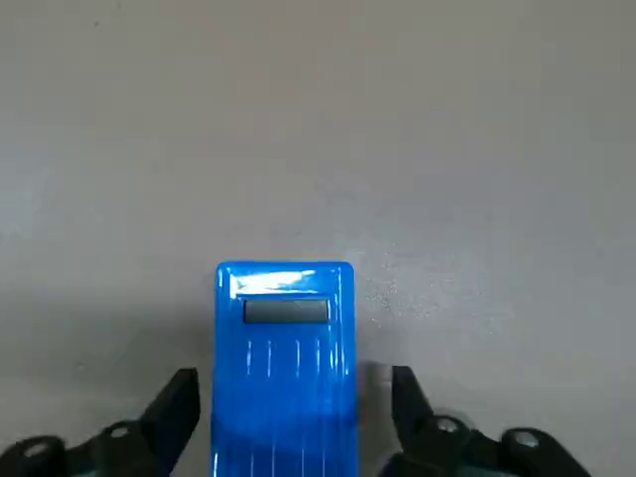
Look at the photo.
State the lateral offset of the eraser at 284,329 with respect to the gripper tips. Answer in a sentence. Taken left-right from the claw, the eraser at 284,329 is located 0.3cm left.
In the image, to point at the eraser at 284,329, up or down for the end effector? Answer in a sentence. In the camera picture, the vertical way to aim at the eraser at 284,329 is up.
